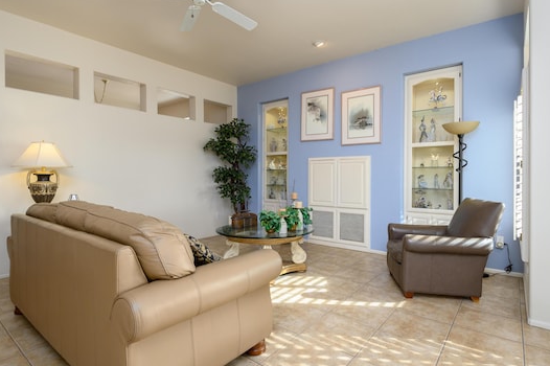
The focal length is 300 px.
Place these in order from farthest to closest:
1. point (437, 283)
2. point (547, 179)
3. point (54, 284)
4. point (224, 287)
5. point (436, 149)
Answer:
point (436, 149)
point (437, 283)
point (547, 179)
point (54, 284)
point (224, 287)

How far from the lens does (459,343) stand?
1981 mm

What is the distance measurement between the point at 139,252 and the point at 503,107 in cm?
386

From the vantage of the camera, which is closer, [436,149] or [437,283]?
[437,283]

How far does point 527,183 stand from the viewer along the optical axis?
7.46ft

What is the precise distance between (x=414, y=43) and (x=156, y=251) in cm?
402

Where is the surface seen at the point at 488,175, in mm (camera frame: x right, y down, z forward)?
(2434, -97, 3375)

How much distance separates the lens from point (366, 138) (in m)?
4.25

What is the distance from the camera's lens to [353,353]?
74.0 inches

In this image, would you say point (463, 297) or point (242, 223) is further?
point (242, 223)

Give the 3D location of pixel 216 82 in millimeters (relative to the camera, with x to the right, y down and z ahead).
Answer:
(-1063, -1862, 5419)

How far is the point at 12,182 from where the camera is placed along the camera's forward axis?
10.9 feet

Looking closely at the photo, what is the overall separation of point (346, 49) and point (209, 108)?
140 inches

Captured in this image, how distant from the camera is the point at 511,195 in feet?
10.7

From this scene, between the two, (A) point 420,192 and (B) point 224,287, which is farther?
(A) point 420,192

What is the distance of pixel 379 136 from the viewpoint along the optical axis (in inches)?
162

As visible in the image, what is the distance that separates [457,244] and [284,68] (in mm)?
3608

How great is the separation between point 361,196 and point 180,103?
517 centimetres

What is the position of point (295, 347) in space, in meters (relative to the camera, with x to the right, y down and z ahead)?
(0.13, 1.04, 1.95)

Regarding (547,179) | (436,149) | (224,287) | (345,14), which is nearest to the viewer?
(224,287)

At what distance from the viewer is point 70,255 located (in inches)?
60.9

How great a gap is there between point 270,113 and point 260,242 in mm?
3140

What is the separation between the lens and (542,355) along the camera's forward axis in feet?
6.05
